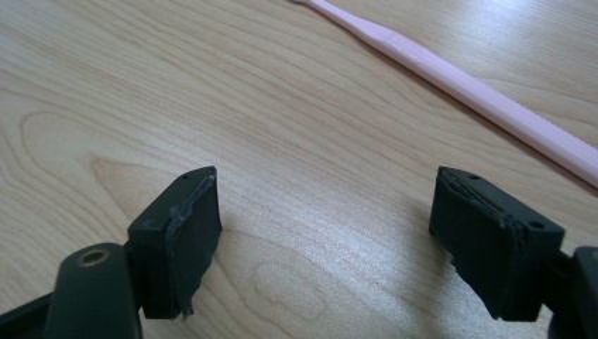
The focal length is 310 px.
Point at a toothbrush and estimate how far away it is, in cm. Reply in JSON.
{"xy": [570, 151], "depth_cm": 11.3}
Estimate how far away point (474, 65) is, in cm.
14.2
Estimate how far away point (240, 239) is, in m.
0.103
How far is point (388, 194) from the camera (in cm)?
11.0
